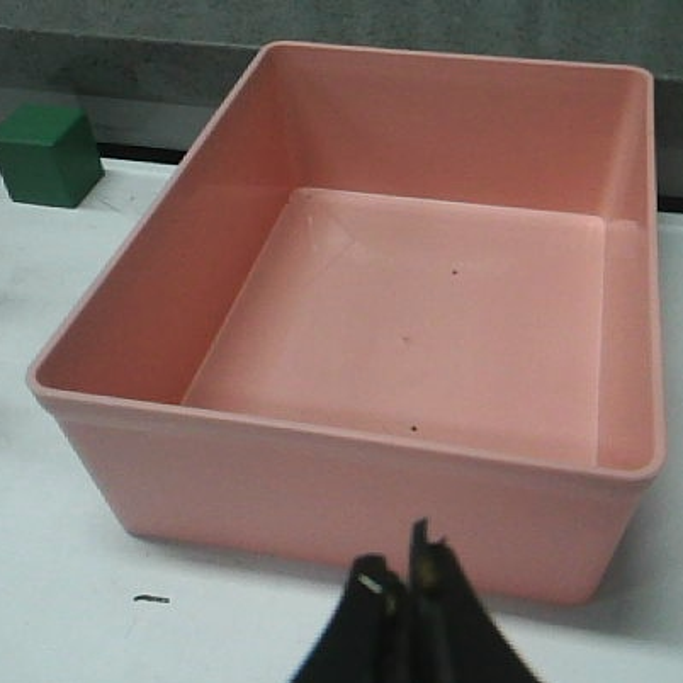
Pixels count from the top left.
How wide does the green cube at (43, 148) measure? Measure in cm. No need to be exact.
approx. 7 centimeters

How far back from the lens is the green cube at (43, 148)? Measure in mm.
approx. 552 millimeters

